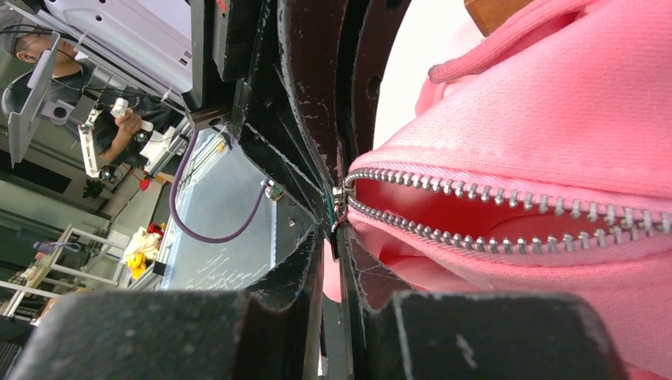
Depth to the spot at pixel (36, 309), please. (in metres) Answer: 3.105 metres
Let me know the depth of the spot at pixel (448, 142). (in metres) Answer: 0.093 metres
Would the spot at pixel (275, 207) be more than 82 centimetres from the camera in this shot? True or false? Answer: false
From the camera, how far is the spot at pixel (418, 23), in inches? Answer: 19.1 inches
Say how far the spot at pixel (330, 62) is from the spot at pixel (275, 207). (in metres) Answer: 0.428 metres
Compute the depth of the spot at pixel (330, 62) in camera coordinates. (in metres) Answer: 0.115 metres
